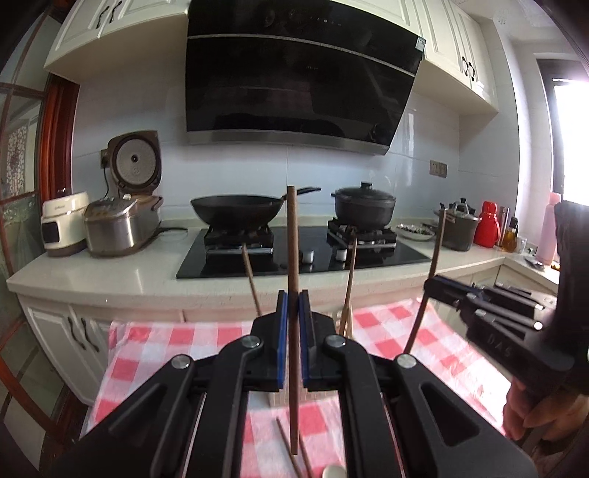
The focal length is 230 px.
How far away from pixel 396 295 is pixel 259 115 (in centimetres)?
79.1

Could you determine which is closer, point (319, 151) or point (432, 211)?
point (319, 151)

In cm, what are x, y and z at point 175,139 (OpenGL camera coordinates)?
(-52.7, 45.5, -84.1)

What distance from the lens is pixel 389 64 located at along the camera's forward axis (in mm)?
644

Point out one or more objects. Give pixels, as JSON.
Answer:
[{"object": "slender round wooden chopstick", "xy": [293, 279]}]

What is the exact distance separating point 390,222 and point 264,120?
0.832 meters

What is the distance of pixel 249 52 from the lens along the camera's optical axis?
22.33 inches

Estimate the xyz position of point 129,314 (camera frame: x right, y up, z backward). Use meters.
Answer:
(-0.411, -0.182, -0.440)

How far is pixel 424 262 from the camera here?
681 mm

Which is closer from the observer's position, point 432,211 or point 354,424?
point 354,424

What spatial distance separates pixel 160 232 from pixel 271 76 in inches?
29.45

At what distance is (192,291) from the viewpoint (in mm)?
461

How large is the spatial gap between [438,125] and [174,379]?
5.385 feet

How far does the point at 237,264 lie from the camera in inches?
23.93

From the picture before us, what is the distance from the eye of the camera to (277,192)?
40.61 inches

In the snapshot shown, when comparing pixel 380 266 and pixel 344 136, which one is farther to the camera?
pixel 344 136

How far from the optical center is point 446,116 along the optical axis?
1.101 m

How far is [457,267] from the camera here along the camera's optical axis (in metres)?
0.644
